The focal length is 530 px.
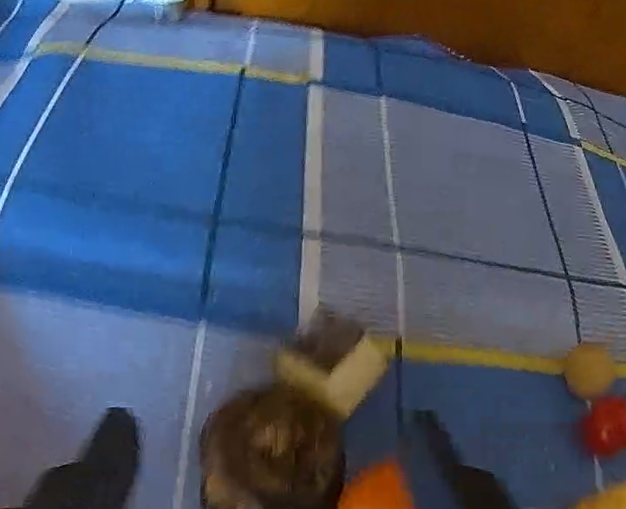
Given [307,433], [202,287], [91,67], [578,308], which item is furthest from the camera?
[91,67]

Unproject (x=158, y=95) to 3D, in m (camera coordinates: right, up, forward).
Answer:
(-0.079, 0.083, 0.261)

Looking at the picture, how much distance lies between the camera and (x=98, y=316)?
0.609 feet

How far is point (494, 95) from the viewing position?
1.054 feet

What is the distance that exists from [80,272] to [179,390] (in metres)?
0.062

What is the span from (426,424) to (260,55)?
0.250 meters

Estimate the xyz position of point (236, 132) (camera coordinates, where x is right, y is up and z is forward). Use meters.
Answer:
(-0.037, 0.060, 0.256)

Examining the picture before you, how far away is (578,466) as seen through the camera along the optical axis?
0.193 meters

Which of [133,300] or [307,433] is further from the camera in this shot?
[133,300]

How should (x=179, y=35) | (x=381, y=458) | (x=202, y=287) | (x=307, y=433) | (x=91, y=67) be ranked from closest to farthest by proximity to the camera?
(x=307, y=433) → (x=381, y=458) → (x=202, y=287) → (x=91, y=67) → (x=179, y=35)

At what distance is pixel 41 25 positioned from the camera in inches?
11.32

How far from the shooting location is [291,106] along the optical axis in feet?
0.908

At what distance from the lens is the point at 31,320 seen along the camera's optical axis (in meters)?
0.178

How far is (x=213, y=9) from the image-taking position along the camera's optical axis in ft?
1.128

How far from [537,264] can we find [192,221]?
0.166m

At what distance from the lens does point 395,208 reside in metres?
0.250

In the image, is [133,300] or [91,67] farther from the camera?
[91,67]

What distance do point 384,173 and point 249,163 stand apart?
2.64 inches

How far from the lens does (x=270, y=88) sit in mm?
283

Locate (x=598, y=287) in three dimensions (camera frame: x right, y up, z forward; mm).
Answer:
(150, -16, 251)

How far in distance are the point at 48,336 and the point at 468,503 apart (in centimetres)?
15.6

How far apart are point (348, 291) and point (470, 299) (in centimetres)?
5.7

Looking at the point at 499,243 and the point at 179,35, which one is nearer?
the point at 499,243
